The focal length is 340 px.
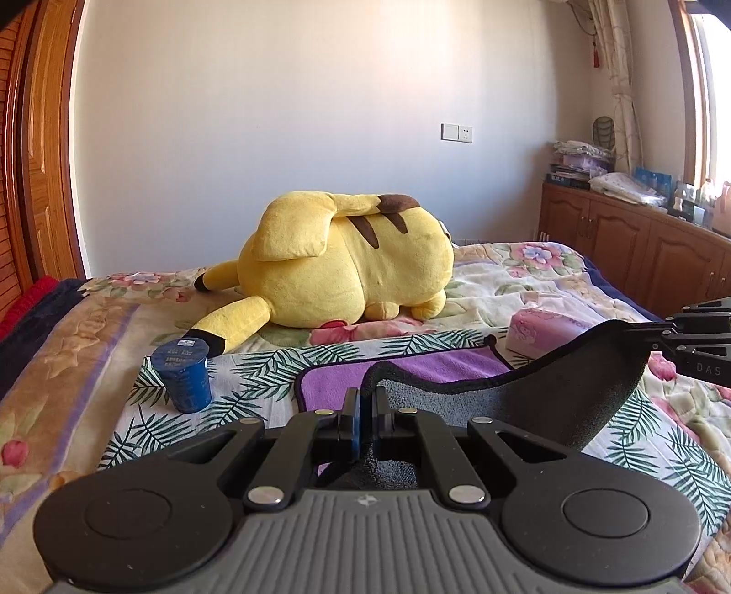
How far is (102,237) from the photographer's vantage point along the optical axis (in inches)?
50.17

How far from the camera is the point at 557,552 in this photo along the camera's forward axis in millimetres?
39

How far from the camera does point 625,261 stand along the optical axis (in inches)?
46.54

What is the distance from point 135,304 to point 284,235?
0.366 m

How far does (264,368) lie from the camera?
1.393 ft

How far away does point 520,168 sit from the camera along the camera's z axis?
5.242ft

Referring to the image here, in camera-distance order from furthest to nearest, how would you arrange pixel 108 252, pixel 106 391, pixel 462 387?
pixel 108 252 → pixel 106 391 → pixel 462 387

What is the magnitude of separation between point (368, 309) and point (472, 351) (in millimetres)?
203

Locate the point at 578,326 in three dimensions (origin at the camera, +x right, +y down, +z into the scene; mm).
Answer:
(296, 14, 417)

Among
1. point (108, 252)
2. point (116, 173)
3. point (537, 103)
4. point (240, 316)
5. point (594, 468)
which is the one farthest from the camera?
point (537, 103)

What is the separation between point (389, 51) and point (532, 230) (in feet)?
4.092

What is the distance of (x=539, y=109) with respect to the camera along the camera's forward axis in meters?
1.463

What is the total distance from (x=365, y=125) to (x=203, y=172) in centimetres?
76.4

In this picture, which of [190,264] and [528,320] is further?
[190,264]

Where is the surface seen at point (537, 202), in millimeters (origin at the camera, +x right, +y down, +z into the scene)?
(966, -654, 1702)

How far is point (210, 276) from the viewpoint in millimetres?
643

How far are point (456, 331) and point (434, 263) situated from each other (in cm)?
13.2

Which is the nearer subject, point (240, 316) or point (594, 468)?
point (594, 468)

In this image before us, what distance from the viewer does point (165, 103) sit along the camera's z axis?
109.3 centimetres

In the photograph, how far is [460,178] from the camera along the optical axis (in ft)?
5.162

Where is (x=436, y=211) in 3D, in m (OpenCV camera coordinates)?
(0.339, -0.523, 1.628)

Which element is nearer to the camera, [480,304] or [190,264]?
[480,304]

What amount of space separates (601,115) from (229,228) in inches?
86.83
